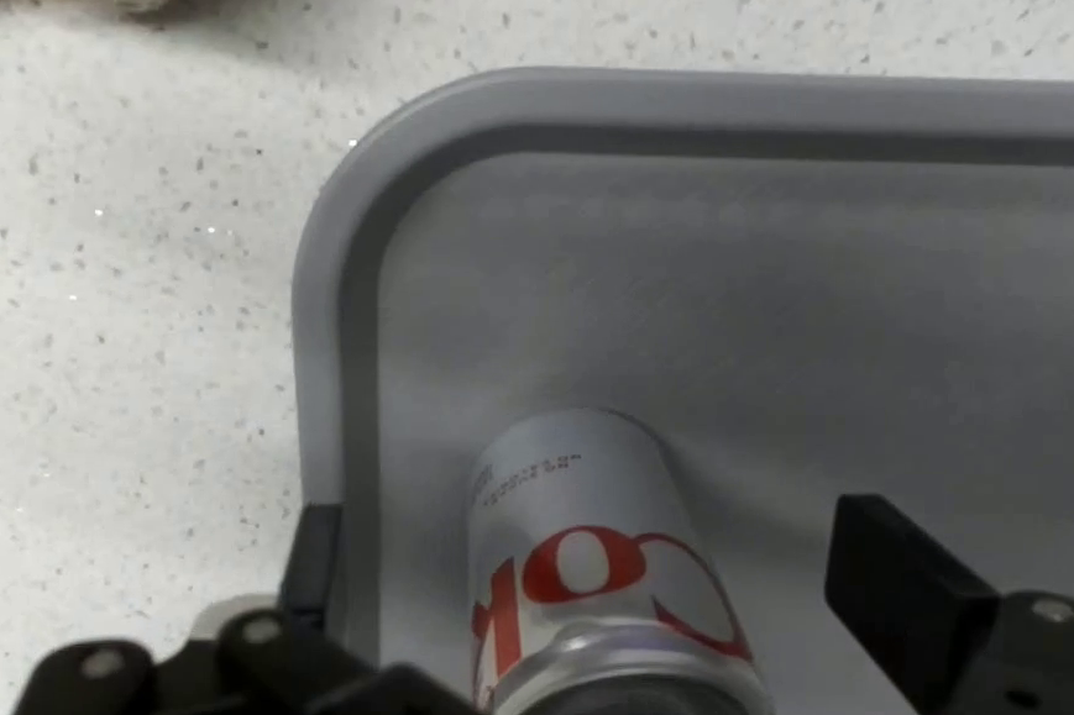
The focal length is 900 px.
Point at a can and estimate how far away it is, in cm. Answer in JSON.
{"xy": [611, 650], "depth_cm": 15.4}
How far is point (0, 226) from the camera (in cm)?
22.8
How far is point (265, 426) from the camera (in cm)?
25.4
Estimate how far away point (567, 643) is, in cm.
15.8
